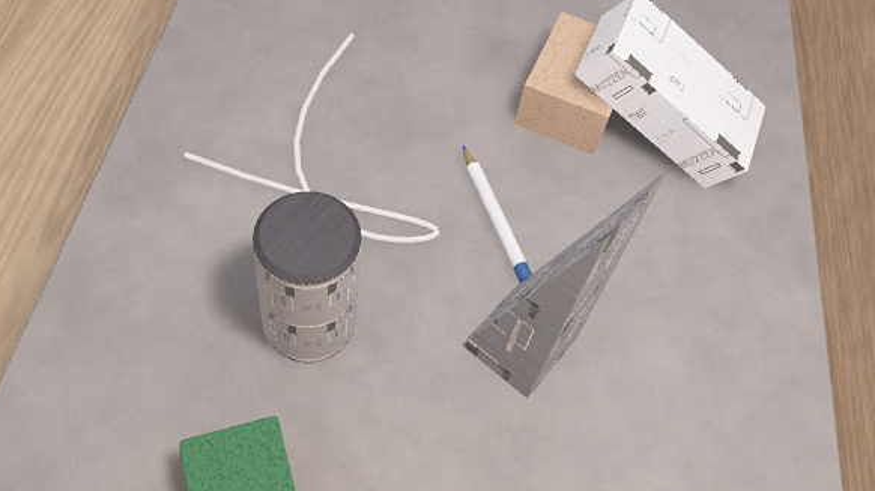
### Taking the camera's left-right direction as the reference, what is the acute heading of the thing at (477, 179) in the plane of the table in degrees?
70°.

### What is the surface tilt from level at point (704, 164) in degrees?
90°.

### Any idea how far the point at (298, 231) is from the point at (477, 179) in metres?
0.212 m.

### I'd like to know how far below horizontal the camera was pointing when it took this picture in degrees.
59°.

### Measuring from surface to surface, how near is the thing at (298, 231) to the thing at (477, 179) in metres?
0.124 m.

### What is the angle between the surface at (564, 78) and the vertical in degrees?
90°.

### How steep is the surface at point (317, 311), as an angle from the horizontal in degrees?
90°.

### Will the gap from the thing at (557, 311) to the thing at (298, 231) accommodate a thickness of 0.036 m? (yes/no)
Yes.

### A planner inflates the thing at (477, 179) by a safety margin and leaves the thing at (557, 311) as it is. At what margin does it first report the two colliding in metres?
0.006 m.

